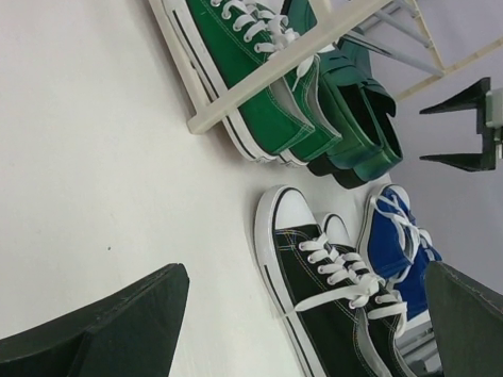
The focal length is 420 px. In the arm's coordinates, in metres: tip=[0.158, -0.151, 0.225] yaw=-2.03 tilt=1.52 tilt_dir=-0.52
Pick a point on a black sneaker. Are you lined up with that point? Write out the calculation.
Black sneaker: pixel (319, 296)
Going straight down, the gripper lands at: (46, 374)
Error right in the image ≈ 0.220 m
Error up in the image ≈ 0.120 m
Image right, in the arm's axes = (cos(yaw), sin(yaw)) = (cos(-2.03), sin(-2.03)) = (-0.443, -0.896)
Image up, in the arm's axes = (-sin(yaw), cos(yaw)) = (0.896, -0.443)
Move = error right × image right + error up × image up = 0.220 × (-0.443, -0.896) + 0.120 × (0.896, -0.443) = (0.010, -0.250) m
Goal = tip + move = (0.158, -0.151) + (0.010, -0.250) = (0.168, -0.401) m
Length of the move = √(0.010² + (-0.250)²) = 0.250 m
Lined up (within 0.02 m)? 0.250 ≥ 0.02, so no
